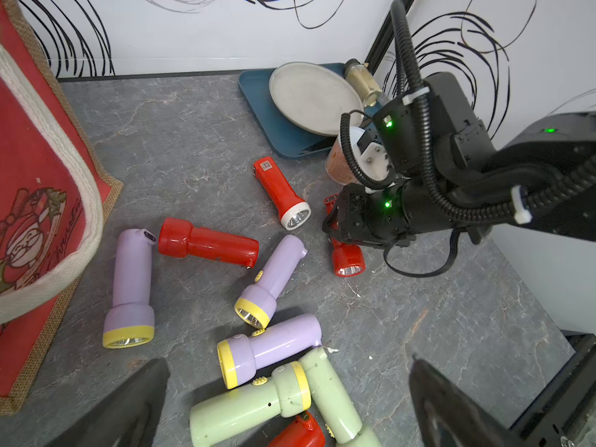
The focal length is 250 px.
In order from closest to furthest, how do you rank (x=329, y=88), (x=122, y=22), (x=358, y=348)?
(x=358, y=348), (x=122, y=22), (x=329, y=88)

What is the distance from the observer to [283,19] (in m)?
0.520

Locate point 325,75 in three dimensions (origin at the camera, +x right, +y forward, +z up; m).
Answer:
(0.059, 0.563, 0.308)

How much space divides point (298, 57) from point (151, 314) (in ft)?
1.963

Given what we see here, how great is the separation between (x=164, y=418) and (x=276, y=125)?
440 mm

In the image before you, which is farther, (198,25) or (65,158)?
(198,25)

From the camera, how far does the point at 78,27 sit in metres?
0.386

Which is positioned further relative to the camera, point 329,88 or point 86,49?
point 329,88

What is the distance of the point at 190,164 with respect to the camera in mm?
392

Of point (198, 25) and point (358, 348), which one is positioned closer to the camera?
point (358, 348)

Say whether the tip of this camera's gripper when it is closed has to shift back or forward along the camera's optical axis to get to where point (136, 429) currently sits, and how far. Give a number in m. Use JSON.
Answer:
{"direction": "back", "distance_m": 0.018}

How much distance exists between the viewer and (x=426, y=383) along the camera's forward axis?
84mm

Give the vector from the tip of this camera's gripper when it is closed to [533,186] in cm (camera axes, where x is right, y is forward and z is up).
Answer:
(14.8, 6.5, 7.3)

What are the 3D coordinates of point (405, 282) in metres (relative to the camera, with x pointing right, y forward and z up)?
(0.173, 0.411, -0.090)

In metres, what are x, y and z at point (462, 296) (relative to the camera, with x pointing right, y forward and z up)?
(0.274, 0.430, -0.115)

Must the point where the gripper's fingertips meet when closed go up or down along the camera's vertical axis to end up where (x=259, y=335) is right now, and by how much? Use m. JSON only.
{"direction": "down", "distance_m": 0.069}

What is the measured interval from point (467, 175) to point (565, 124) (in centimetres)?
5.8

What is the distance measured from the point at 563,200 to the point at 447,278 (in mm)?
319

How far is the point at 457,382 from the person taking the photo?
36.0 centimetres

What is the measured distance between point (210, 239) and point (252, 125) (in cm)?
24.8

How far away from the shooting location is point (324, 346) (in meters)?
0.330

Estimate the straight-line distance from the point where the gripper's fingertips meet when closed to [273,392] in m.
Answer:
0.200

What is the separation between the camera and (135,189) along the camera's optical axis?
34.8cm

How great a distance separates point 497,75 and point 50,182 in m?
0.698

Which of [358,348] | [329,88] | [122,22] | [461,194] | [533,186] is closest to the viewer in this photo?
[533,186]

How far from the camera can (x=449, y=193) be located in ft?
0.685

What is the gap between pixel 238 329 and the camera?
309 millimetres
